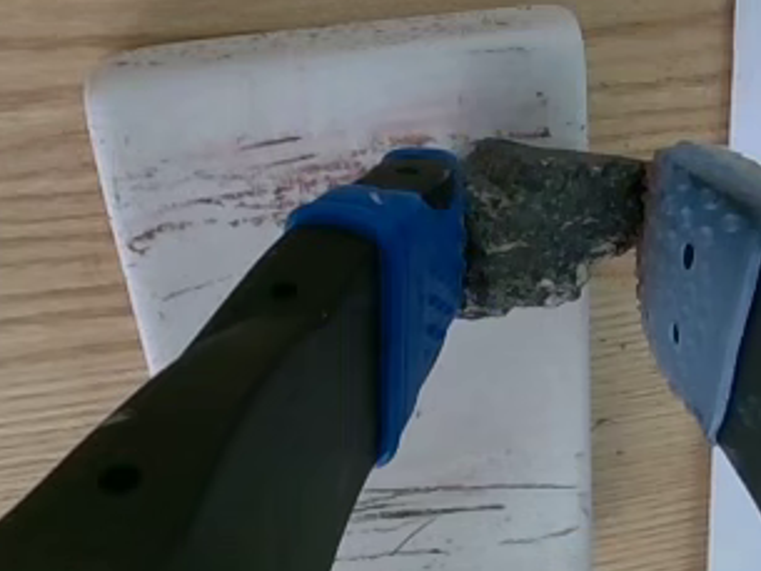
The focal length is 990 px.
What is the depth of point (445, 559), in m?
0.146
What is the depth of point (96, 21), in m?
0.120
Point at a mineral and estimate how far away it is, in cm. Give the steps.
Location: (532, 215)
Edge pixels: (467, 228), (642, 228)
Size in pixels = 642 - 467 = 175 px
Real size ≈ 2.3 cm
Depth = focal length * real size / size in pixels = 990 * 2.3 / 175 = 13.0 cm
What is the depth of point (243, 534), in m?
0.079
